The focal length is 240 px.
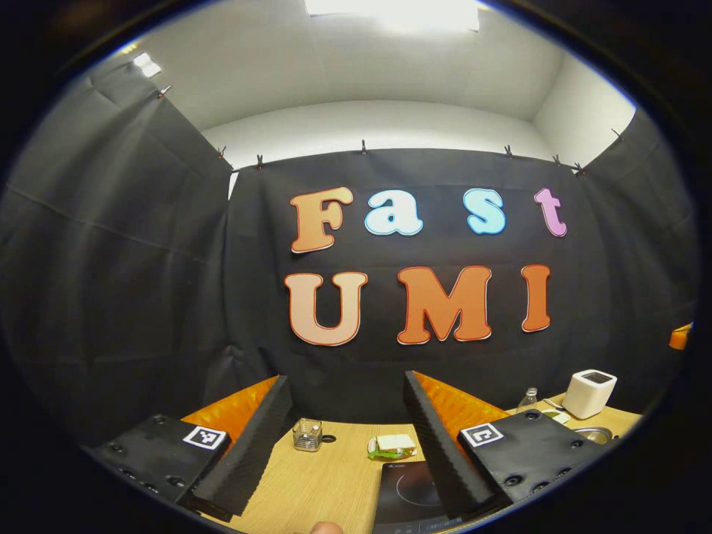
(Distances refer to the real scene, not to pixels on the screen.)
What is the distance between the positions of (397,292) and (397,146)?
3.049 ft

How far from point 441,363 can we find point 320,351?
0.486 meters

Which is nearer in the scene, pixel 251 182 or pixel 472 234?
pixel 472 234

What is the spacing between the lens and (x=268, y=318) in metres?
0.982

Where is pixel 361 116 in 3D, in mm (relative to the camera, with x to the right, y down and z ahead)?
(91, -1789, 2027)

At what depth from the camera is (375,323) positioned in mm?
891

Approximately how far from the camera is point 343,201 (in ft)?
3.555

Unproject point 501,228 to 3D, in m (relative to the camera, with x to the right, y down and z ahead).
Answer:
(0.650, -0.192, 0.900)

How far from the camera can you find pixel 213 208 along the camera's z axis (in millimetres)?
949

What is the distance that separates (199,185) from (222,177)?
259mm

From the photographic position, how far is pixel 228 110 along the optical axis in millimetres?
2023

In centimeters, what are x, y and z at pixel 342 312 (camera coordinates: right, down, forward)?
(-5.3, 20.6, 92.6)

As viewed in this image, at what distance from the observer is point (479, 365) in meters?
0.783

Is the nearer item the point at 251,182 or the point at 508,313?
the point at 508,313

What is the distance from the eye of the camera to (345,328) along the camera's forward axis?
2.970 feet

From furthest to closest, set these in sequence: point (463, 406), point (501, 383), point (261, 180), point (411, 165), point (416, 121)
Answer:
1. point (416, 121)
2. point (261, 180)
3. point (411, 165)
4. point (501, 383)
5. point (463, 406)

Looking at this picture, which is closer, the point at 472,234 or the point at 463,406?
the point at 463,406

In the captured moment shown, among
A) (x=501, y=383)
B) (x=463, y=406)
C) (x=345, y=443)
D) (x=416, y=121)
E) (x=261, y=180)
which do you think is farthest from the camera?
(x=416, y=121)

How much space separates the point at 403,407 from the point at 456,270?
0.660m

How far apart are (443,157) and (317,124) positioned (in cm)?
173.0

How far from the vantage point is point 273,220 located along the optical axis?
3.678 feet

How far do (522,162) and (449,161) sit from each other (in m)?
0.477

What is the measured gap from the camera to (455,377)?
0.785m
